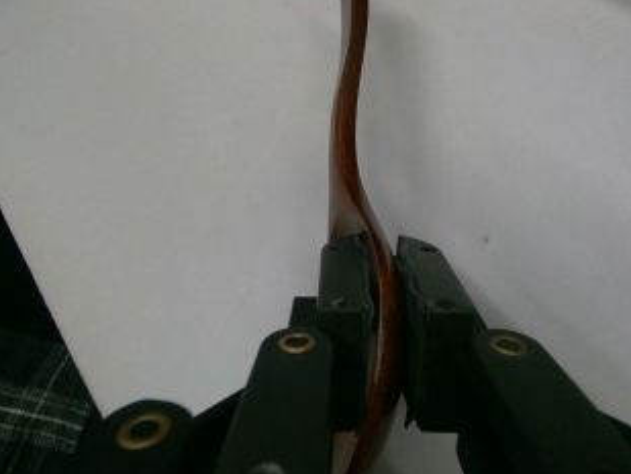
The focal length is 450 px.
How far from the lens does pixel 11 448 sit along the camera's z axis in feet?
0.583

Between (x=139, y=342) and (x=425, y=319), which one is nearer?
(x=425, y=319)

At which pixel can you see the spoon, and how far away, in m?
[350, 125], 0.122 m

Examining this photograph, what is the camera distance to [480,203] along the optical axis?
13.8cm

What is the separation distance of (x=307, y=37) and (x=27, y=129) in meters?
0.128

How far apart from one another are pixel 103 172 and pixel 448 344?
155 millimetres

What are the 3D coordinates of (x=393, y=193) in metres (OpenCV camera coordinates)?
(0.026, -0.014, 0.146)

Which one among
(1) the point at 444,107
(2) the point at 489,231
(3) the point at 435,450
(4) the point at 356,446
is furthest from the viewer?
(1) the point at 444,107

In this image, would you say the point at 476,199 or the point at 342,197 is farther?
the point at 476,199

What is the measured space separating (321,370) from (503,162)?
0.360 ft

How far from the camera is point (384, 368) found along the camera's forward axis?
8.0cm

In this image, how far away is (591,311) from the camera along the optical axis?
117 millimetres

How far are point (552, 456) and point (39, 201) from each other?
189 millimetres

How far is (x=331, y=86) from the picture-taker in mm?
174

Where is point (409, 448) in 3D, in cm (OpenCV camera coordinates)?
(2.2, 4.9, 10.2)

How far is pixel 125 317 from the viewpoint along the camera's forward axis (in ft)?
0.476

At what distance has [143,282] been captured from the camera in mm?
150

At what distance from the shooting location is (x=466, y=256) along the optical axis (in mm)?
131
